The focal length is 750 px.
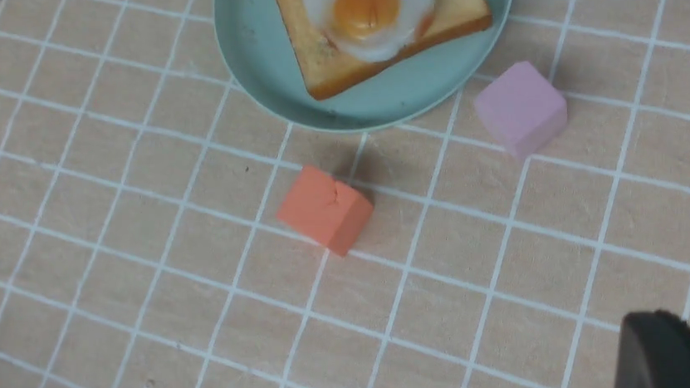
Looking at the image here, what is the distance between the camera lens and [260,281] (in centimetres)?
44.8

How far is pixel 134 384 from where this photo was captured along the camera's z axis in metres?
0.45

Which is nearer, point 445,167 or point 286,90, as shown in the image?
point 445,167

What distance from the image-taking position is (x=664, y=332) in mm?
95

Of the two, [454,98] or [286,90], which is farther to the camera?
[286,90]

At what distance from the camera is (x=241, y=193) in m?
0.47

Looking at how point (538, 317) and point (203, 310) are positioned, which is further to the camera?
point (203, 310)

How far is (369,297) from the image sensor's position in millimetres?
425

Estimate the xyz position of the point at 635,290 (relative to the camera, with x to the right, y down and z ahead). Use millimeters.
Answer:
(150, 50, 382)

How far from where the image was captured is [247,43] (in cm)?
48.7

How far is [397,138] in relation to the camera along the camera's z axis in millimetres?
446

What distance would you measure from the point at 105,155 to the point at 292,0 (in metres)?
0.16

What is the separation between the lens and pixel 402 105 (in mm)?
445

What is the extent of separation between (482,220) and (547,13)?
0.429 feet

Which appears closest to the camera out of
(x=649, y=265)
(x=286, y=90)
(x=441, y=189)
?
(x=649, y=265)

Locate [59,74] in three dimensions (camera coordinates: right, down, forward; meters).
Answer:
(-0.197, -0.083, 0.533)

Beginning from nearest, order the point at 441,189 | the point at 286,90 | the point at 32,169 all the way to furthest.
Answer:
1. the point at 441,189
2. the point at 286,90
3. the point at 32,169

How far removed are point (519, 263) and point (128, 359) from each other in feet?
0.78

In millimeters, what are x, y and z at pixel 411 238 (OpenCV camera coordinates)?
(38, 25, 426)

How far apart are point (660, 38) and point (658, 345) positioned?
1.198ft

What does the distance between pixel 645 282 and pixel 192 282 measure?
25.9 centimetres

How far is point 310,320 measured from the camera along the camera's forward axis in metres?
0.43

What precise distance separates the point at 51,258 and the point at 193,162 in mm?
111
